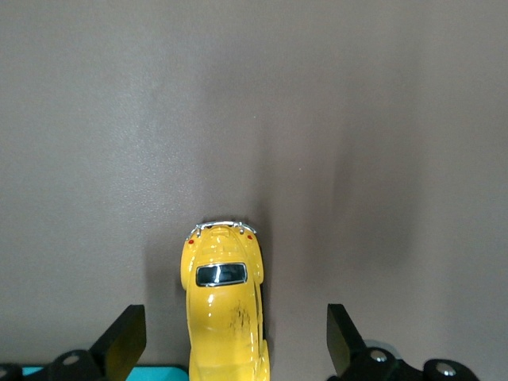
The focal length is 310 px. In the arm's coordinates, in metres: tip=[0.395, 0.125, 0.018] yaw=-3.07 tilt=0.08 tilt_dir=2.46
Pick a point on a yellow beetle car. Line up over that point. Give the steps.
Yellow beetle car: pixel (221, 266)
Going straight down, the gripper lands at: (237, 310)
Error right in the picture ≈ -0.007 m
Error up in the picture ≈ 0.027 m
Picture right, in the arm's axes = (cos(yaw), sin(yaw)) = (cos(-3.07), sin(-3.07)) = (-0.997, -0.072)
Picture up, in the arm's axes = (-sin(yaw), cos(yaw)) = (0.072, -0.997)
Move = error right * picture right + error up * picture up = -0.007 * (-0.997, -0.072) + 0.027 * (0.072, -0.997) = (0.009, -0.026) m
Goal = tip + move = (0.395, 0.125) + (0.009, -0.026) = (0.404, 0.099) m
Distance to move = sqrt(0.009^2 + (-0.026)^2) = 0.028 m
Already lined up (within 0.02 m)? 0.028 >= 0.02, so no
